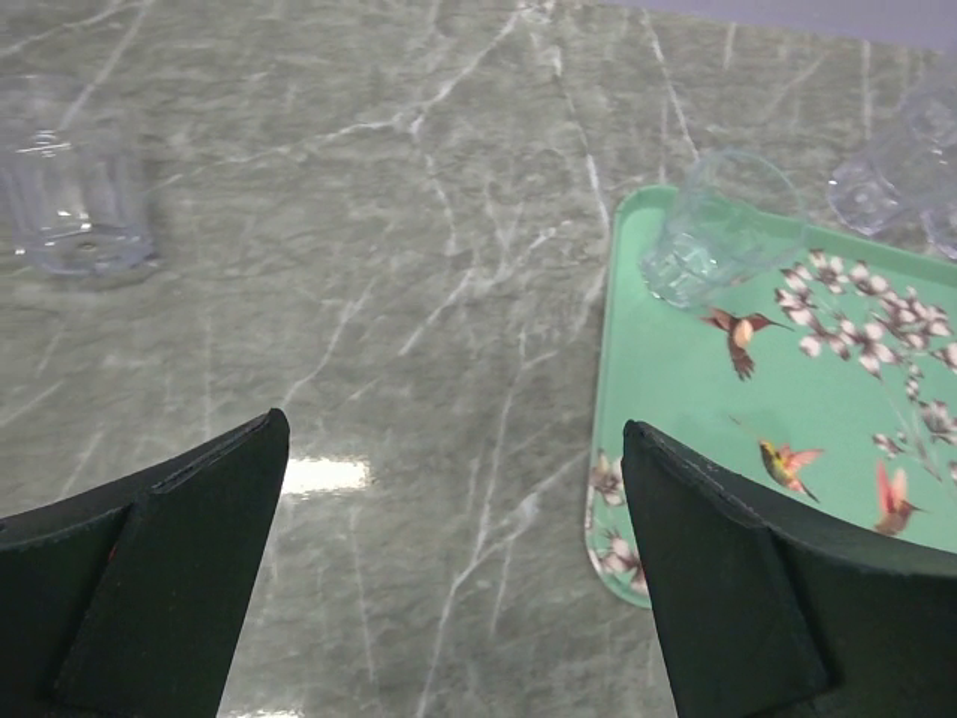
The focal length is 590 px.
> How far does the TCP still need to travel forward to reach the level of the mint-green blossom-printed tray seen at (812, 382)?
19.2 cm
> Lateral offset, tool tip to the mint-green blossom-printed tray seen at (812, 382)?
right 25.9 cm
